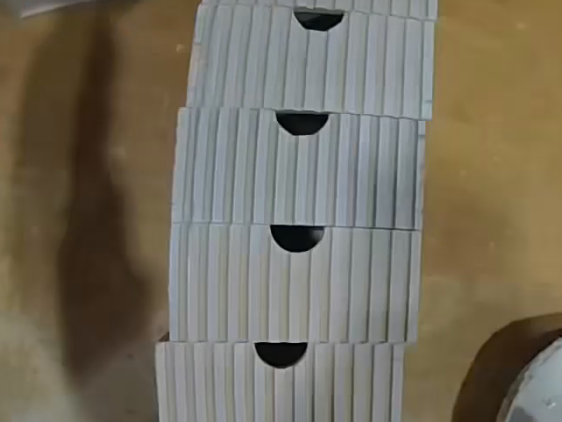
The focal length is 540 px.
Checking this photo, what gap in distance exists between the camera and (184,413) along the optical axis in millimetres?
282

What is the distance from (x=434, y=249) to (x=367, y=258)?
211mm

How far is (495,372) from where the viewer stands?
1.564 feet

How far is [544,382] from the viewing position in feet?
1.47

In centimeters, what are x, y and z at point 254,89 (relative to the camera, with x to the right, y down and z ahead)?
(-1.6, -6.7, 29.6)

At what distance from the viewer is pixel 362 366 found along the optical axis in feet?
0.94

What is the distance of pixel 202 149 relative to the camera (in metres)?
0.29

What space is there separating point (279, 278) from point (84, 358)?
267mm

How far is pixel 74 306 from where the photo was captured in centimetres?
46.5

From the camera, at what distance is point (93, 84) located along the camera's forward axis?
1.598 ft

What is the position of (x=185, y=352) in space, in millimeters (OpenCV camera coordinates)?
(-54, 75, 285)

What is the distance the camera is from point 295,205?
293mm

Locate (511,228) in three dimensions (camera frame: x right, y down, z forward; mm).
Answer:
(218, 12, 481)

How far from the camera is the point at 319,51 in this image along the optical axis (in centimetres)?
29.9
